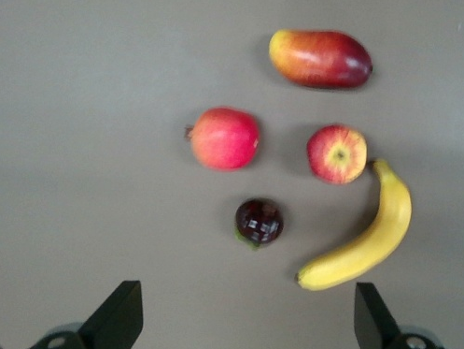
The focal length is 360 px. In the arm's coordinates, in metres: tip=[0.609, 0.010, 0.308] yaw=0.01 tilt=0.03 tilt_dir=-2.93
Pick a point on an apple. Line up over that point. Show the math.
Apple: pixel (337, 147)
Going straight down, the gripper lands at: (271, 189)
Error right in the image ≈ 0.078 m
Error up in the image ≈ 0.057 m
Image right, in the arm's axes = (cos(yaw), sin(yaw)) = (cos(0.01), sin(0.01)) = (1.000, 0.010)
Image up, in the arm's axes = (-sin(yaw), cos(yaw)) = (-0.010, 1.000)
Move = error right × image right + error up × image up = 0.078 × (1.000, 0.010) + 0.057 × (-0.010, 1.000) = (0.077, 0.058) m
Goal = tip + move = (0.609, 0.010) + (0.077, 0.058) = (0.686, 0.068) m
Distance to move = √(0.077² + 0.058²) = 0.096 m
Lined up to begin with (within 0.02 m)? 0.096 ≥ 0.02, so no
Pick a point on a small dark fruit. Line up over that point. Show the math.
Small dark fruit: pixel (259, 217)
Going straight down, the gripper lands at: (271, 189)
Error right in the image ≈ -0.013 m
Error up in the image ≈ -0.026 m
Image right, in the arm's axes = (cos(yaw), sin(yaw)) = (cos(0.01), sin(0.01)) = (1.000, 0.010)
Image up, in the arm's axes = (-sin(yaw), cos(yaw)) = (-0.010, 1.000)
Move = error right × image right + error up × image up = -0.013 × (1.000, 0.010) + (-0.026) × (-0.010, 1.000) = (-0.013, -0.026) m
Goal = tip + move = (0.609, 0.010) + (-0.013, -0.026) = (0.596, -0.016) m
Distance to move = √((-0.013)² + (-0.026)²) = 0.029 m
Lined up to begin with (within 0.02 m)? 0.029 ≥ 0.02, so no
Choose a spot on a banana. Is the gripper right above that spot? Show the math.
Banana: pixel (354, 258)
Going straight down, the gripper lands at: (271, 189)
Error right in the image ≈ 0.103 m
Error up in the image ≈ -0.083 m
Image right, in the arm's axes = (cos(yaw), sin(yaw)) = (cos(0.01), sin(0.01)) = (1.000, 0.010)
Image up, in the arm's axes = (-sin(yaw), cos(yaw)) = (-0.010, 1.000)
Move = error right × image right + error up × image up = 0.103 × (1.000, 0.010) + (-0.083) × (-0.010, 1.000) = (0.104, -0.082) m
Goal = tip + move = (0.609, 0.010) + (0.104, -0.082) = (0.713, -0.072) m
Distance to move = √(0.104² + (-0.082)²) = 0.132 m
Lined up (within 0.02 m)? 0.132 ≥ 0.02, so no
